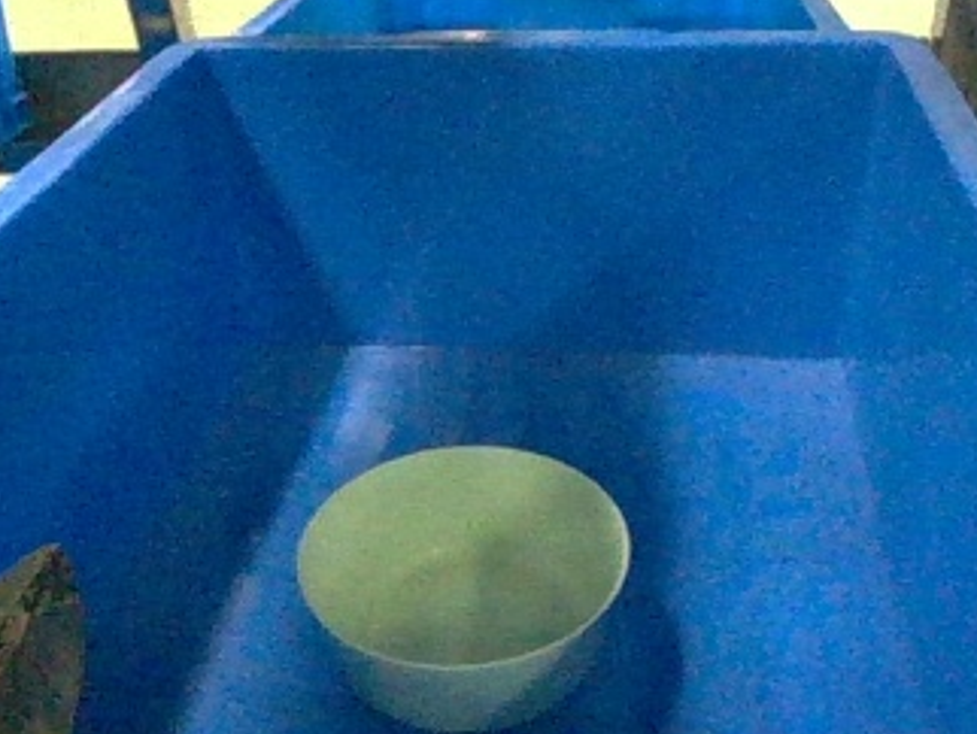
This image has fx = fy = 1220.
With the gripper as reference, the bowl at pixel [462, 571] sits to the left.
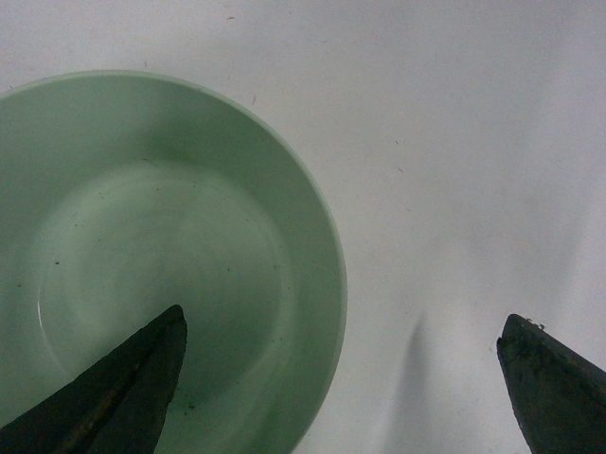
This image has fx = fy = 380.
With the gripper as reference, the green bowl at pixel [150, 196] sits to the left.
